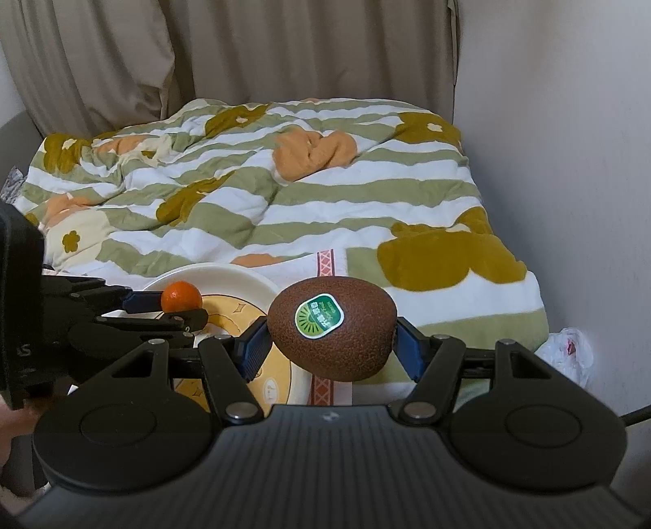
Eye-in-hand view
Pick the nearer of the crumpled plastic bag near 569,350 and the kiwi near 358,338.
the kiwi
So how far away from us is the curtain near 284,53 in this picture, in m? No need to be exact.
1.03 m
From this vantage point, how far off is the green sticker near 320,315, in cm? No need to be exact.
12 cm
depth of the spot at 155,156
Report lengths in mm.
868 mm
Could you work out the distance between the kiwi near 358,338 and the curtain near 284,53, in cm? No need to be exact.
126 cm
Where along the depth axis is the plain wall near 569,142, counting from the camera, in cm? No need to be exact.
44 cm
